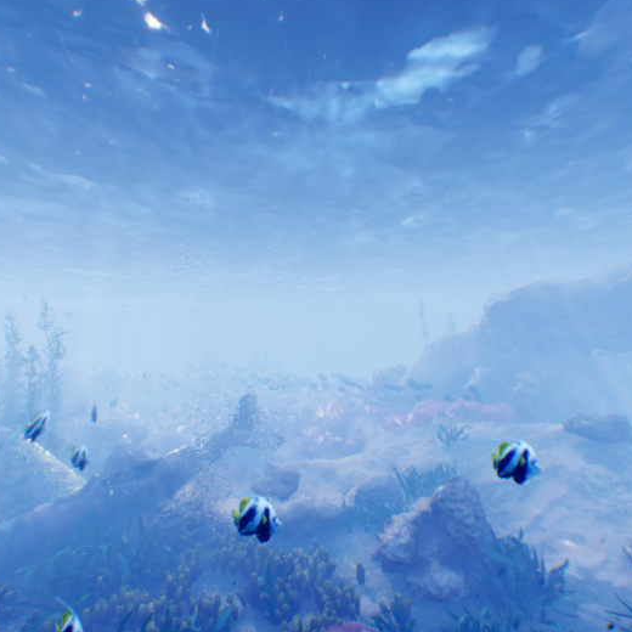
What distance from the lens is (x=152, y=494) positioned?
1204 cm

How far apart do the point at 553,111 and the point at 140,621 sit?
17420 mm

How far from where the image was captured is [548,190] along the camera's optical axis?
19.4 metres

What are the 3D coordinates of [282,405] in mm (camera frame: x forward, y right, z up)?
(29800, -2672, -7040)

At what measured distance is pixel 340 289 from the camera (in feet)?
165

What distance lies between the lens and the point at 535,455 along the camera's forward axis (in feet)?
43.8

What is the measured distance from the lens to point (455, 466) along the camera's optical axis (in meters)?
14.1

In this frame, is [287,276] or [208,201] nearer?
[208,201]

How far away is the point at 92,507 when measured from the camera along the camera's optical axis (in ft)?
34.3

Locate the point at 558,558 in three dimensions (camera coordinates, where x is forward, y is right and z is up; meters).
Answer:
(9.53, 5.96, -6.01)

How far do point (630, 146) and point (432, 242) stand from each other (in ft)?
43.7

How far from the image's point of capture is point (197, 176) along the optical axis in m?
16.5

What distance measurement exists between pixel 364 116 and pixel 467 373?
15.9 metres

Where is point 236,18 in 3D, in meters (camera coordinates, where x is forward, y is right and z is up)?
(8.88, -1.77, 6.45)

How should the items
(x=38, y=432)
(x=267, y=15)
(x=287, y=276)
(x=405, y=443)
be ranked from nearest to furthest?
(x=38, y=432) → (x=267, y=15) → (x=405, y=443) → (x=287, y=276)

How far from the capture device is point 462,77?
11169 millimetres

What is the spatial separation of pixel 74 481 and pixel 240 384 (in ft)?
90.5

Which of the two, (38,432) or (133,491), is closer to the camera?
(38,432)

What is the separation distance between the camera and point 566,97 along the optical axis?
1232 centimetres

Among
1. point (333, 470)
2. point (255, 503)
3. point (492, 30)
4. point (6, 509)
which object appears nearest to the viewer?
point (255, 503)

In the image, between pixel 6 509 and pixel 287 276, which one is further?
pixel 287 276

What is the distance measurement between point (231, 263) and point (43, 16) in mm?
24581

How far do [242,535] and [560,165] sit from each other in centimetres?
1823
